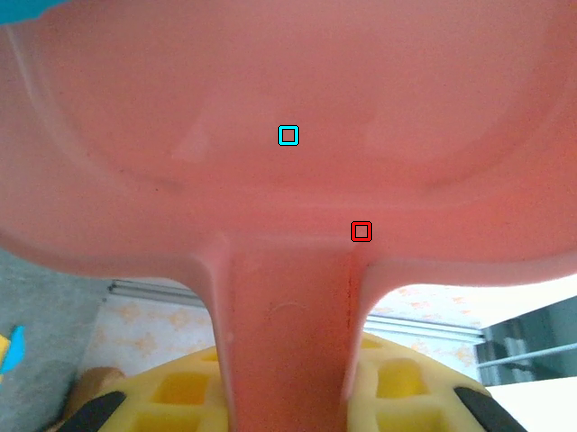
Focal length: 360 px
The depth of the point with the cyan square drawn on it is 0.081 meters.
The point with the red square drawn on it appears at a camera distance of 0.069 meters.
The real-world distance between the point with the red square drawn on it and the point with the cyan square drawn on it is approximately 0.028 meters.
